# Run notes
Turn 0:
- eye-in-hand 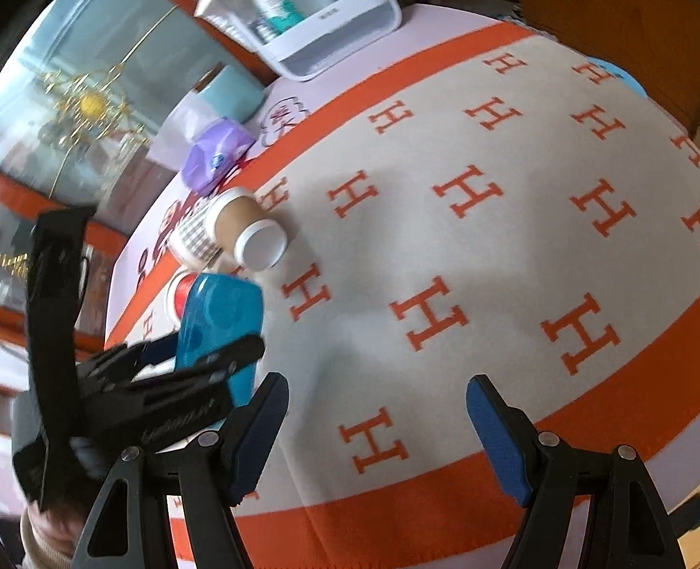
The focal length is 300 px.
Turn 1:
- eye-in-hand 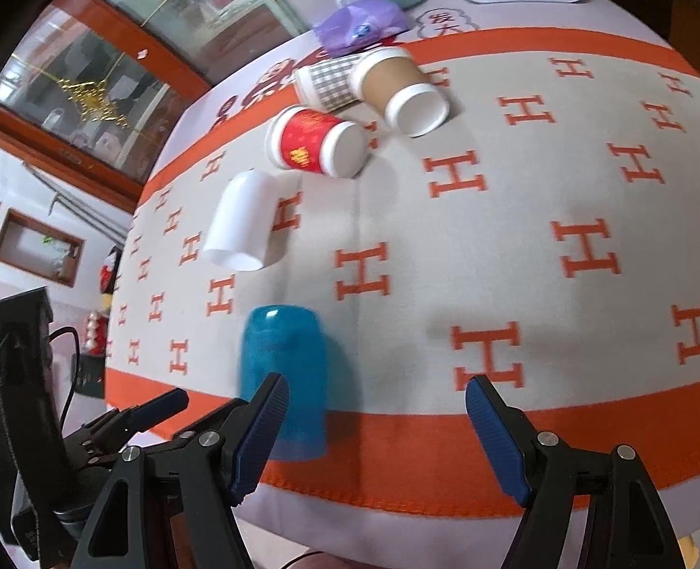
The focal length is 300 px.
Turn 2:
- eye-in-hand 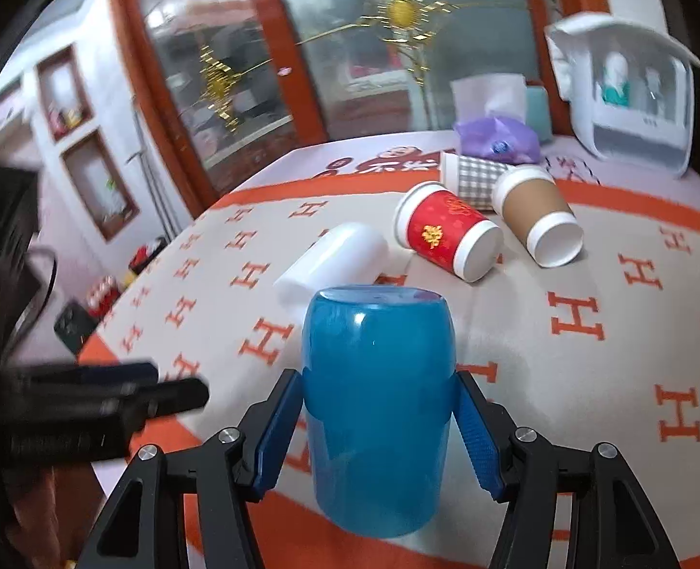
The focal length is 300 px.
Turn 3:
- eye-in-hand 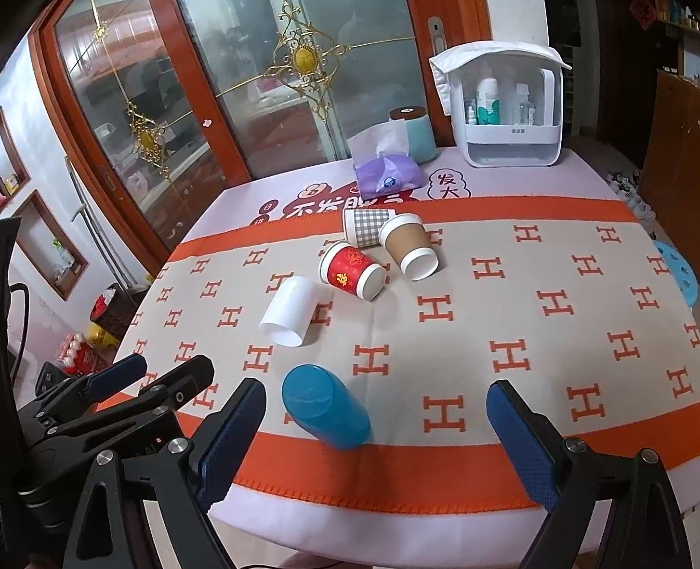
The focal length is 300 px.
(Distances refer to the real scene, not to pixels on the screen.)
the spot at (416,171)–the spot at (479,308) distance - 36.3 centimeters
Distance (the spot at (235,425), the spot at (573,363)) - 38.4 centimeters
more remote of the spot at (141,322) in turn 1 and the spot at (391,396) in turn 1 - The spot at (141,322) in turn 1
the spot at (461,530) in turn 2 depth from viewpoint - 11.3 centimeters
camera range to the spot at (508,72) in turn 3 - 46.8 centimeters
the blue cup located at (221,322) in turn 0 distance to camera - 19.0 centimeters
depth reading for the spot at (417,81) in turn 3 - 68.7 centimeters
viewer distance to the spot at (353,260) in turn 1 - 25.3 centimeters
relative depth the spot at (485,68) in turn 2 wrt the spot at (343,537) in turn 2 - 40.6 centimeters
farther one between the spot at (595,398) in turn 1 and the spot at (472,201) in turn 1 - The spot at (472,201) in turn 1
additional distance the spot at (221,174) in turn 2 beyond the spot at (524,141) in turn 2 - 93.5 centimeters
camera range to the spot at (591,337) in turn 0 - 15.6 centimeters
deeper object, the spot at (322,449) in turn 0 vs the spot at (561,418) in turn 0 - The spot at (322,449) in turn 0
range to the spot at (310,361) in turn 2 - 10.9 centimeters
